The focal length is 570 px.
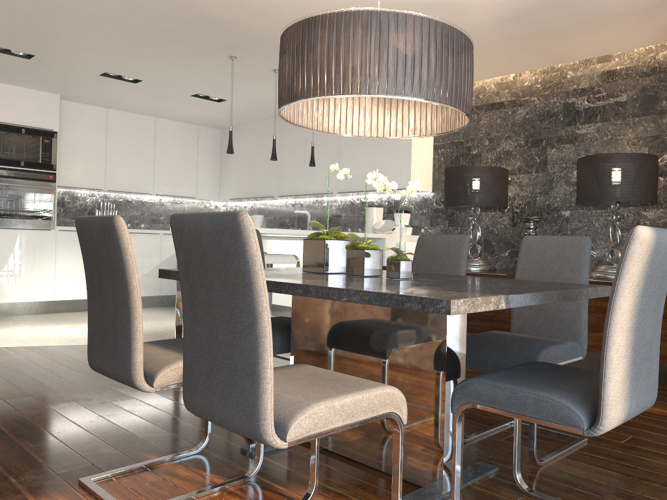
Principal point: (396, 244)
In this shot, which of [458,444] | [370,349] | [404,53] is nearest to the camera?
[458,444]

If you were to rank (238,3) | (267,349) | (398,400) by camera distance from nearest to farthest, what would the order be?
(267,349) < (398,400) < (238,3)

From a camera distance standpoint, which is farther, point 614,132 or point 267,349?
point 614,132

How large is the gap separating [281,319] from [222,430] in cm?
60

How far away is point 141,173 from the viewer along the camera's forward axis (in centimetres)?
748

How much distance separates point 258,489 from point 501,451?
1061 millimetres

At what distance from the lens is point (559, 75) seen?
5.16 meters

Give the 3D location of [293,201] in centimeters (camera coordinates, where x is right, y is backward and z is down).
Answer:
(-138, -767, -57)

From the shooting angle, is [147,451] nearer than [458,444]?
No

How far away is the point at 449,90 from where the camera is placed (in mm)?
2109

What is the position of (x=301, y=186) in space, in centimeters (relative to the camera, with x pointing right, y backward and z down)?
(-117, -705, -71)

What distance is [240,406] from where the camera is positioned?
54.9 inches

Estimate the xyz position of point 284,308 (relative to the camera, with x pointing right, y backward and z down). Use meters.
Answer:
(-1.31, -6.71, 0.75)

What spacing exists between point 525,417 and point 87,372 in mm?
3208

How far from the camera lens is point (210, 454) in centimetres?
238

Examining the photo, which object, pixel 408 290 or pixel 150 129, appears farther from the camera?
pixel 150 129

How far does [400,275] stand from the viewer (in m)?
2.23

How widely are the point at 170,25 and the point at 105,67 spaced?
154cm

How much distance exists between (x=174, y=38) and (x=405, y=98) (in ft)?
11.0

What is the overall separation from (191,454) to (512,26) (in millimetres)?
3461

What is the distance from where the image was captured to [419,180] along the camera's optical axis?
19.6 feet

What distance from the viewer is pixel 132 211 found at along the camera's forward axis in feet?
25.4

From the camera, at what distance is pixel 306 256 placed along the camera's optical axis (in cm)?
256
